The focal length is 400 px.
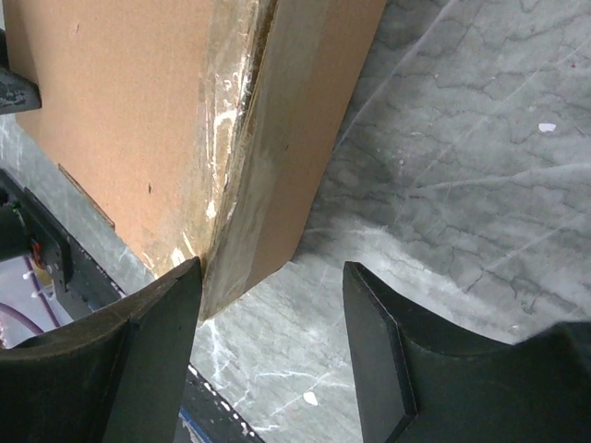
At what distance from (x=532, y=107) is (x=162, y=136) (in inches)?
4.74

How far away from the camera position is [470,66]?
128 millimetres

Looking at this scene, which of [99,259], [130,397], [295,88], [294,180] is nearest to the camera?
[130,397]

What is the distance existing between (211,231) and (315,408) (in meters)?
0.144

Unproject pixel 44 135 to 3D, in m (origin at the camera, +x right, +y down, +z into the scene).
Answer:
(-0.135, -0.047, 0.212)

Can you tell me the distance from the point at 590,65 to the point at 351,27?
0.226 feet

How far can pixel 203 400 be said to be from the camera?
0.318 m

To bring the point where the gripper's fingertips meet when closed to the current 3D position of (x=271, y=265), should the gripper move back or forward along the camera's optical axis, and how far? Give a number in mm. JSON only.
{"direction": "forward", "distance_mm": 39}

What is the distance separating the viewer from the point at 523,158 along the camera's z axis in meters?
0.126

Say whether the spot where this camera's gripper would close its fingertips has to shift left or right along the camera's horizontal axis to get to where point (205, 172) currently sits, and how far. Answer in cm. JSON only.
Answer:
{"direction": "left", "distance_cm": 2.2}

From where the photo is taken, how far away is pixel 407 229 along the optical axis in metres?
0.159

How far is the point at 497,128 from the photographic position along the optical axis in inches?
5.06

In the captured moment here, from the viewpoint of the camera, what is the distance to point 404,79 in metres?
0.143

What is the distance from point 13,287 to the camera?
0.647 m

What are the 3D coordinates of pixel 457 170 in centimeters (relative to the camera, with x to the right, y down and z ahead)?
(5.6, -1.8, 14.0)

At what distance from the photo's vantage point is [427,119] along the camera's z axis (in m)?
0.142

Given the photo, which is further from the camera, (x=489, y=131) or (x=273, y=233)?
(x=273, y=233)

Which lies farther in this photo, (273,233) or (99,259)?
(99,259)

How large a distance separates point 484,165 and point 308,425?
182mm

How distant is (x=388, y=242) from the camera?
0.167 metres

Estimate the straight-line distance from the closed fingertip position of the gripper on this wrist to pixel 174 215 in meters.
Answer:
0.043

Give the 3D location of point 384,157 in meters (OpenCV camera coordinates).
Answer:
(0.035, -0.025, 0.157)

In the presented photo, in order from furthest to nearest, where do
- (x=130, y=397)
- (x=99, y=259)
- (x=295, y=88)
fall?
1. (x=99, y=259)
2. (x=295, y=88)
3. (x=130, y=397)

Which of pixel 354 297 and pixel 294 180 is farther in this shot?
pixel 294 180

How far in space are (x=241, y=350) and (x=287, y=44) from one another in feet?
0.673

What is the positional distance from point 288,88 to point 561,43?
0.255 feet

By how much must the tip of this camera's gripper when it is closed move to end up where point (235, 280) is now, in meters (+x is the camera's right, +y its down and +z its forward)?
(-0.017, 0.006, 0.017)
